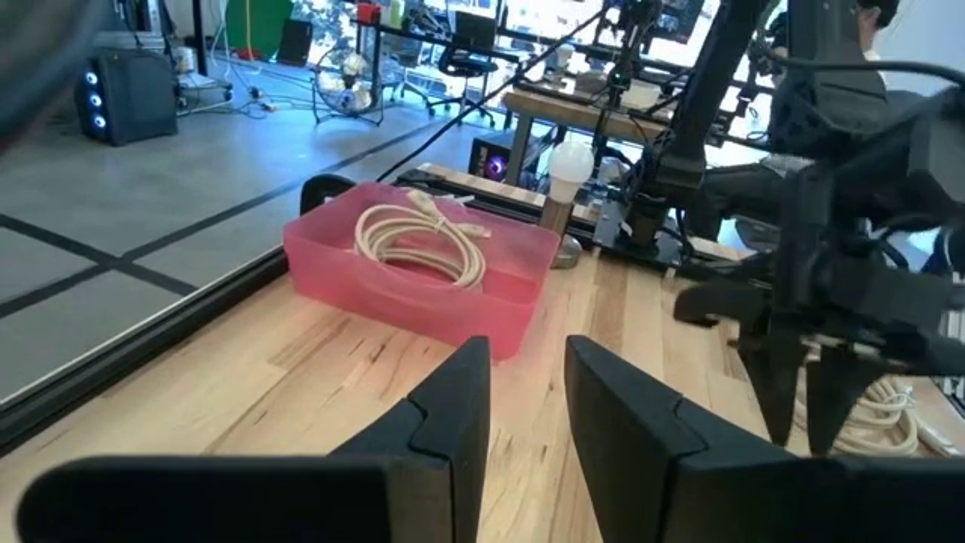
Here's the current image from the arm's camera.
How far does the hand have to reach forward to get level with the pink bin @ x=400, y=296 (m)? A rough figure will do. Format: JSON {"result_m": 0.33}
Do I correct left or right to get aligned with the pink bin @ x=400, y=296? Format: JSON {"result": "left"}
